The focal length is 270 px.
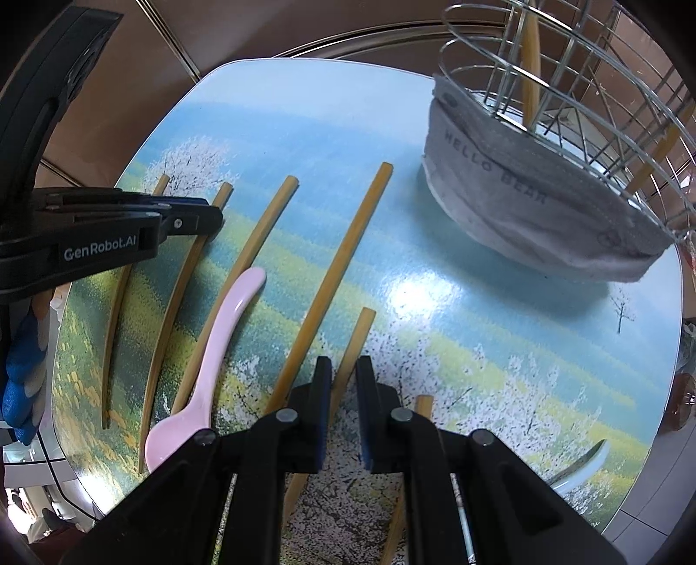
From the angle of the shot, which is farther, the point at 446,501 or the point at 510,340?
the point at 510,340

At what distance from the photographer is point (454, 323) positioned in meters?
0.125

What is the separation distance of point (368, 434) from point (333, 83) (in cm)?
24.0

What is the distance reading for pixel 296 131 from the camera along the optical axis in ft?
0.539

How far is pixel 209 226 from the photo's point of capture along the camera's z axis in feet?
0.473

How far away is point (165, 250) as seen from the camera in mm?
162

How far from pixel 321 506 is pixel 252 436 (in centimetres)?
9.5

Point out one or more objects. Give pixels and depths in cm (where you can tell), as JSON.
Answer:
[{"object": "pale pink ceramic spoon", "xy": [209, 370], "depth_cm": 12.6}, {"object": "silver wire utensil rack", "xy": [587, 87]}, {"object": "white spoon", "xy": [583, 470]}, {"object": "grey cloth face mask", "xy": [522, 191], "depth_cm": 7.2}]

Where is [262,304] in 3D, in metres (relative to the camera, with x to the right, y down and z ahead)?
(-0.045, 0.007, 0.141)

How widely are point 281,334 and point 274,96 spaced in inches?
7.76

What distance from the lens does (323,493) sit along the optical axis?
11.6 centimetres

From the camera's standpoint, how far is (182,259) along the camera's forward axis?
158mm

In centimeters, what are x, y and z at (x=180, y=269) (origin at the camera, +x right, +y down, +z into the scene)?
(-11.0, -1.6, 15.6)

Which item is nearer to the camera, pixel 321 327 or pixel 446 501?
pixel 446 501

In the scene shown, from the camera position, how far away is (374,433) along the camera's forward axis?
73 millimetres

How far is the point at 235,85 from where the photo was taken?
194 millimetres

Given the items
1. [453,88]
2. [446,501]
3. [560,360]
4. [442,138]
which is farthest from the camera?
[560,360]

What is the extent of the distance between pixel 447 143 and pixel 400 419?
0.101 meters
